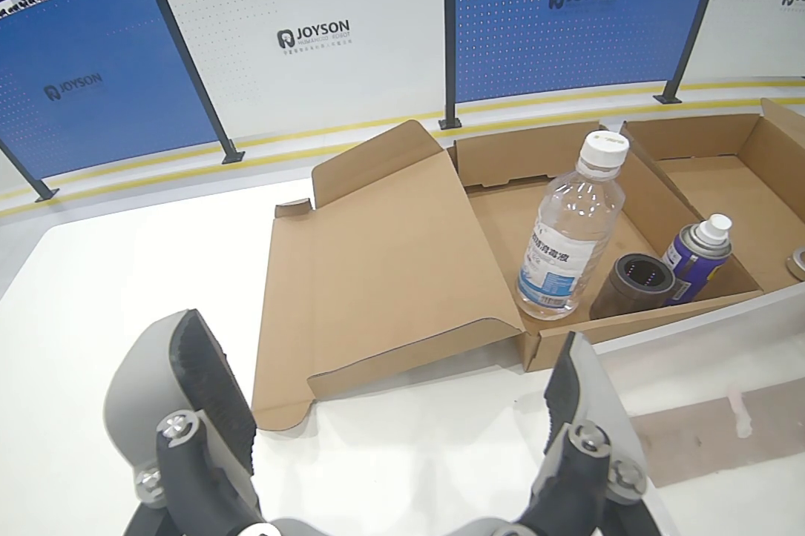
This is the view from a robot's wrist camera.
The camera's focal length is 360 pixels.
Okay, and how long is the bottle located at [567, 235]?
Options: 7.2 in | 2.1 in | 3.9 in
7.2 in
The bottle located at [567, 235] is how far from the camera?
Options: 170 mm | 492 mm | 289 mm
289 mm
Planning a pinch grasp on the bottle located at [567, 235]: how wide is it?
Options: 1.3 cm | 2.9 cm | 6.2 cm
6.2 cm
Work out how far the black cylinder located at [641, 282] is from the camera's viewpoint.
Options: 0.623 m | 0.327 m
0.327 m
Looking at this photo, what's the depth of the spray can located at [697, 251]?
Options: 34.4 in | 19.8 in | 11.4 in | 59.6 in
11.4 in
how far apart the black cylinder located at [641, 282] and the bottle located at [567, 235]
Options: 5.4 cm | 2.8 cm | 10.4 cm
10.4 cm
